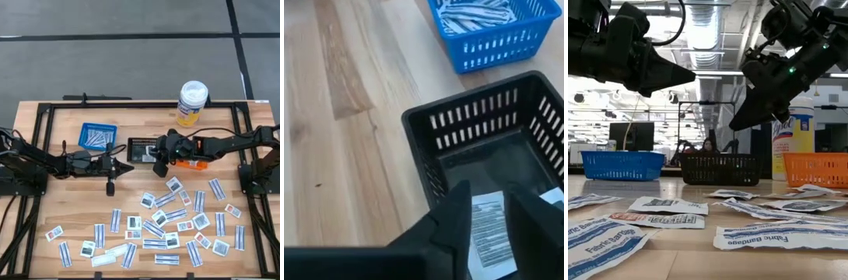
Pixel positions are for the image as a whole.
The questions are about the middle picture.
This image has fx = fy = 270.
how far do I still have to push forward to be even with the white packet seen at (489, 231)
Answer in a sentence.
For the fingertips to be even with the white packet seen at (489, 231), the arm must advance 6.2 centimetres.
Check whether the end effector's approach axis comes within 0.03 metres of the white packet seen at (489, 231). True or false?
False.
